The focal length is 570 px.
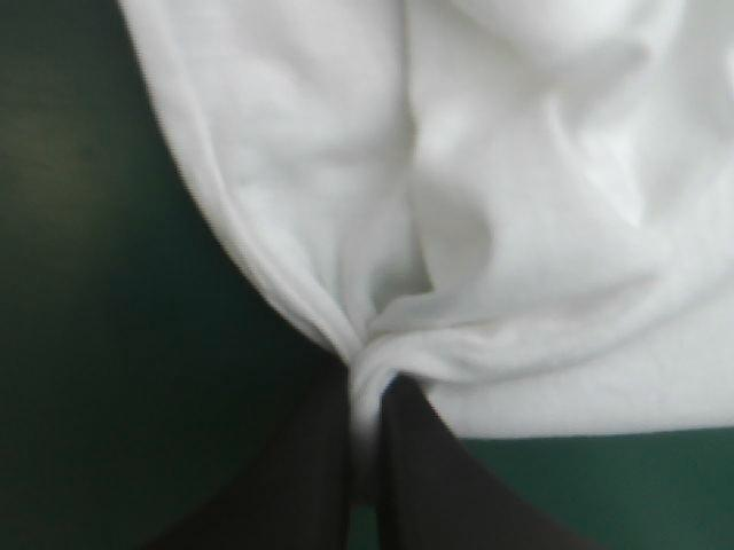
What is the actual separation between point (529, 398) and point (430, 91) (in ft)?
0.221

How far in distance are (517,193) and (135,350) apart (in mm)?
82

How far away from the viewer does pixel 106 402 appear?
12.0 cm

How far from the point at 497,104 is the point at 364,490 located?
76mm

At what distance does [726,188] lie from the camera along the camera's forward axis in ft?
0.368

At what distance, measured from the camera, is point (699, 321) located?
0.401 feet

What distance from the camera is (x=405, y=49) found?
4.02 inches

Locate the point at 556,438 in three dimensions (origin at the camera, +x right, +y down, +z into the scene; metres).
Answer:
(0.044, 0.043, 0.129)

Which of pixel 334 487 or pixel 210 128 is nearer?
pixel 334 487

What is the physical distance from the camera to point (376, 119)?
10.4 cm

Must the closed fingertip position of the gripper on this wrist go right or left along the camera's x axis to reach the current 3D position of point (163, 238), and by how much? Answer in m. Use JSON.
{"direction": "left", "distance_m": 0.039}

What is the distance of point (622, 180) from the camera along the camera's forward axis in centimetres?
11.2

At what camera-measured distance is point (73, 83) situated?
9.8 centimetres

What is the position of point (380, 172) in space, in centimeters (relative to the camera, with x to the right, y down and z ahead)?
(0.3, -1.4, 10.8)

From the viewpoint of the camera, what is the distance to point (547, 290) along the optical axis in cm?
11.2

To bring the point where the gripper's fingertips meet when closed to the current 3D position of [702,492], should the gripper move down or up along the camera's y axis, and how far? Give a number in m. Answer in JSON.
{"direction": "down", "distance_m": 0.028}

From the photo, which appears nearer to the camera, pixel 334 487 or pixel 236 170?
pixel 334 487

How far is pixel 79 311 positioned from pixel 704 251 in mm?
124

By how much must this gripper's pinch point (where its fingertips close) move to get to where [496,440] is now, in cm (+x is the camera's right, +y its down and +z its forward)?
(2.8, 1.2, 0.8)

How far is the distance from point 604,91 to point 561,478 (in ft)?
0.287

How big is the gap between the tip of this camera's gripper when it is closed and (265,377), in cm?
2.2

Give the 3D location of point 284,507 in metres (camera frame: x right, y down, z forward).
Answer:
(-0.009, 0.030, 0.066)

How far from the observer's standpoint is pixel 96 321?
11.4 centimetres

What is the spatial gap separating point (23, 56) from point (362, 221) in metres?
0.065
